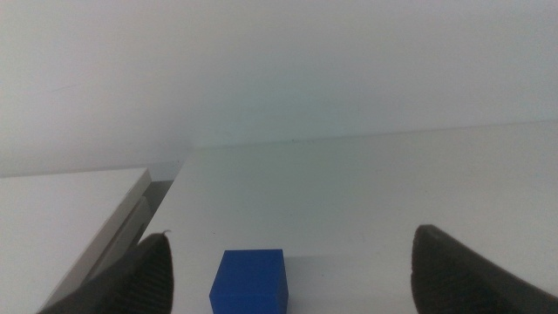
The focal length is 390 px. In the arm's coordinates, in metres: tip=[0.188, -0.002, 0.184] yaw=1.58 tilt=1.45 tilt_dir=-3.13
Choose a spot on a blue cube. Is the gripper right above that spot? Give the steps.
Blue cube: at (248, 290)
Spot straight below the gripper: below the image
Gap right in the image ≈ -0.035 m
Gap up in the image ≈ 0.123 m
Image right, in the arm's axes = (cos(yaw), sin(yaw)) = (cos(1.58), sin(1.58)) = (-0.009, 1.000)
Image up, in the arm's axes = (-sin(yaw), cos(yaw)) = (-1.000, -0.009)
Move = gap right × image right + gap up × image up = -0.035 × (-0.009, 1.000) + 0.123 × (-1.000, -0.009) = (-0.123, -0.036) m
Target = tip + move = (0.188, -0.002) + (-0.123, -0.036) = (0.065, -0.038) m
Length of the move = √((-0.123)² + (-0.036)²) = 0.128 m
Lined up (within 0.02 m)? 0.128 ≥ 0.02, so no
